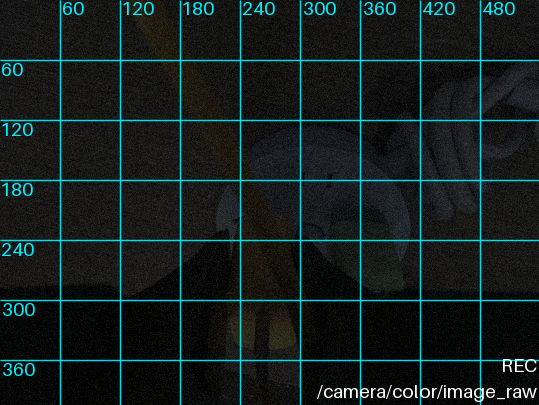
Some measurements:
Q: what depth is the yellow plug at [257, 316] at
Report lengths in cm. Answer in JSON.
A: {"estimate_cm": 12.0}
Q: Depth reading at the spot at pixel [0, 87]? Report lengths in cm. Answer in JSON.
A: {"estimate_cm": 18.1}
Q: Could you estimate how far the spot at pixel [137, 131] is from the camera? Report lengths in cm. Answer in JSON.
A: {"estimate_cm": 18.5}
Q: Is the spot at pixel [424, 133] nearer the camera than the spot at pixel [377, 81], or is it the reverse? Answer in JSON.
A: {"estimate": "spot at pixel [424, 133]"}
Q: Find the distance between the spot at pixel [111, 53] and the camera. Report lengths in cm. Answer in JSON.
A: {"estimate_cm": 16.5}
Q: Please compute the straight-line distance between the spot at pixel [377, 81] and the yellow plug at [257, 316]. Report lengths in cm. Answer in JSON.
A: {"estimate_cm": 12.0}
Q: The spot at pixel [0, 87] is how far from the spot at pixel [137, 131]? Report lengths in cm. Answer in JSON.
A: {"estimate_cm": 7.8}
